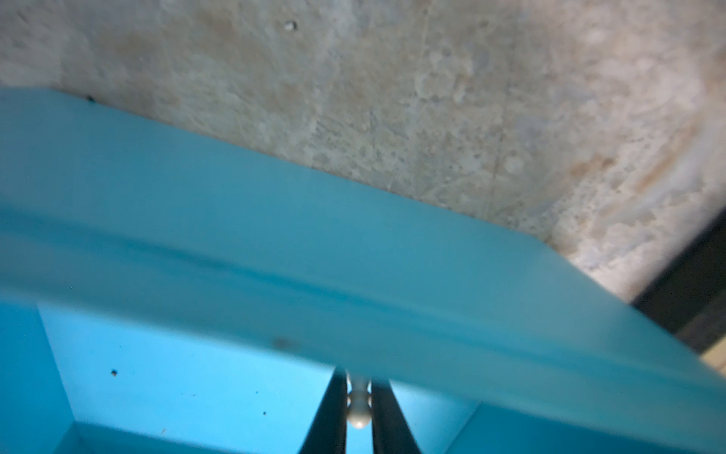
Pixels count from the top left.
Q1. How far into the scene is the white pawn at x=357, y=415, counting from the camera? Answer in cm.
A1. Maybe 8.1 cm.

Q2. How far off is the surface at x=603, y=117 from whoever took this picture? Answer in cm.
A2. The camera is 6.9 cm from the surface at x=603, y=117.

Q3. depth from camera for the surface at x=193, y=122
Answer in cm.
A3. Around 7.2 cm.

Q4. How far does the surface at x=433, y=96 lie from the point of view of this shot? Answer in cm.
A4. Roughly 6.8 cm.

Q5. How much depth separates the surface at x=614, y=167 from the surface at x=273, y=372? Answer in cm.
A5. Roughly 3.6 cm.

